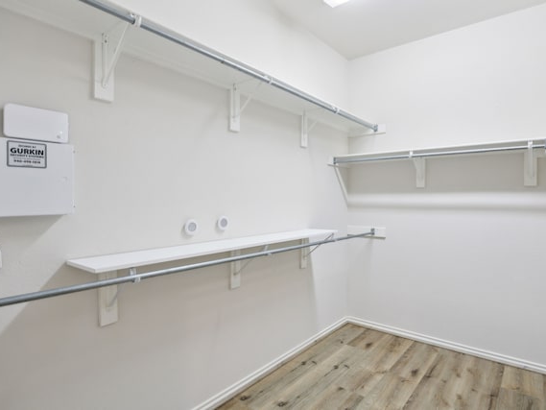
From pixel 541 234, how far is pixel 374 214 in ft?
4.09

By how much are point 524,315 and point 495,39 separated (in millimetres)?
2062

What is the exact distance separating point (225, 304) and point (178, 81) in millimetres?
1296

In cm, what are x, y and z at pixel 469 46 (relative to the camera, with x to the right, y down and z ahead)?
(156, -125, 254)

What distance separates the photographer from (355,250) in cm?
318

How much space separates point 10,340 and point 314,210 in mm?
2044

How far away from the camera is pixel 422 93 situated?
2784 mm

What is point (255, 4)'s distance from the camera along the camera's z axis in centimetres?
218

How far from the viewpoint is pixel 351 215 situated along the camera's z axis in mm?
3190

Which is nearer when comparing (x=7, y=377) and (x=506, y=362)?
(x=7, y=377)

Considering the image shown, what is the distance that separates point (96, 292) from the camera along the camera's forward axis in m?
1.46

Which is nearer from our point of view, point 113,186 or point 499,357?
point 113,186

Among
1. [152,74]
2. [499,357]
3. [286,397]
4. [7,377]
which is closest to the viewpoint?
[7,377]

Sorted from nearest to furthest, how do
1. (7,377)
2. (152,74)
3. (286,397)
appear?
(7,377) < (152,74) < (286,397)

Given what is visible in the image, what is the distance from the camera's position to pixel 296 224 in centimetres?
255

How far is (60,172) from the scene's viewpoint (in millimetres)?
1320

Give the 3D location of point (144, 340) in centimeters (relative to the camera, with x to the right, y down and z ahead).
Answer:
(-62, 66, 162)

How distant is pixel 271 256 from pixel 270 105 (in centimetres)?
107

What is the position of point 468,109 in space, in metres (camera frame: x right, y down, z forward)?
(1.55, -0.75, 2.55)

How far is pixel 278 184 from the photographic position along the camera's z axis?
239cm

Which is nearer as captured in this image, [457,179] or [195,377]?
[195,377]

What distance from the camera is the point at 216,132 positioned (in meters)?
1.95

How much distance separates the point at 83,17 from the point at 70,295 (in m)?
1.11
